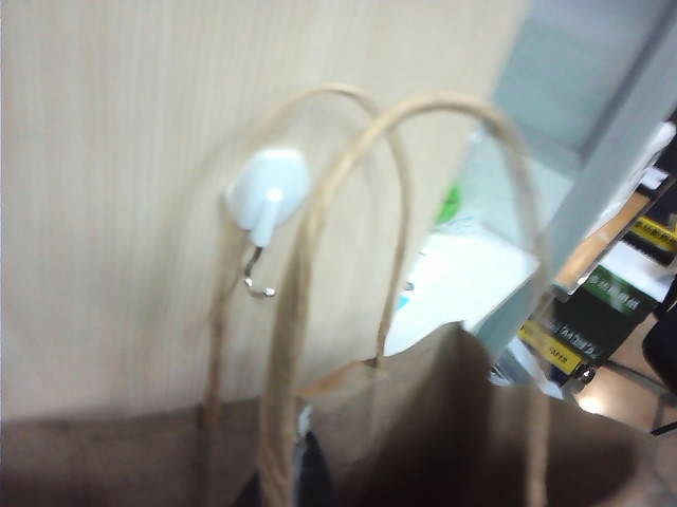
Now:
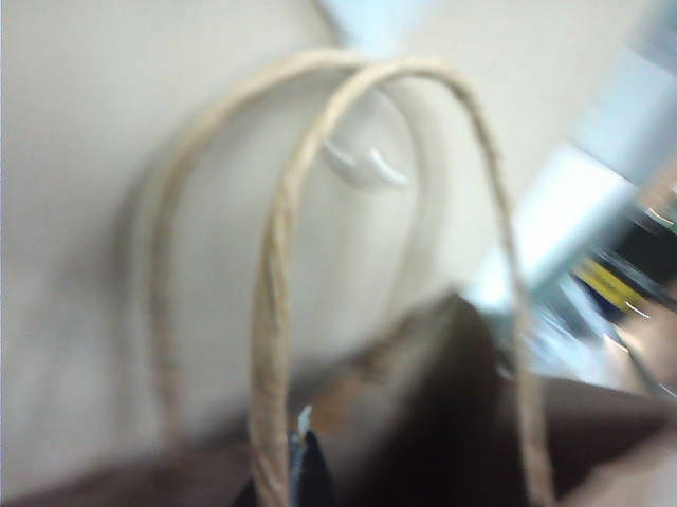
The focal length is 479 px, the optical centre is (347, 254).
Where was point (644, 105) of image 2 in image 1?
[549, 200]
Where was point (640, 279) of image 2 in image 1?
[589, 347]
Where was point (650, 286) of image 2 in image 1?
[596, 353]
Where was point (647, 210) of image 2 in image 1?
[565, 286]
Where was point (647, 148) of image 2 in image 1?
[556, 235]
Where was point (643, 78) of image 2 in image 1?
[545, 179]
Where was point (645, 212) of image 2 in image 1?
[563, 288]
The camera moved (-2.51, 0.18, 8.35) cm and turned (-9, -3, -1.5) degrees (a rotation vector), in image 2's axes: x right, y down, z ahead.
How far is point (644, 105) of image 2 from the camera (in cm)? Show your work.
Match in image 1: (549, 200)
Lens distortion: small
Without the rotation = (549, 200) rotated by (9, 3, 1.5) degrees = (588, 125)
Disparity in x = 588 - 644 = -56 px
Pixels from centre = 588 - 347 = 241 px
Depth = (focal length * move right - pixels from centre * move ahead) / disparity = (479 * (-2.51) - 241 * 8.35) / (-56) = (-1202.29 - 2012.35) / (-56) = -3214.64 / (-56) = 57.4 cm
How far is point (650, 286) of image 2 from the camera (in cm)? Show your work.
Match in image 1: (596, 353)
Lens distortion: small
Without the rotation = (596, 353) rotated by (9, 3, 1.5) degrees = (621, 285)
Disparity in x = 621 - 650 = -29 px
Pixels from centre = 621 - 347 = 274 px
Depth = (focal length * move right - pixels from centre * move ahead) / disparity = (479 * (-2.51) - 274 * 8.35) / (-29) = (-1202.29 - 2287.9) / (-29) = -3490.19 / (-29) = 120.4 cm
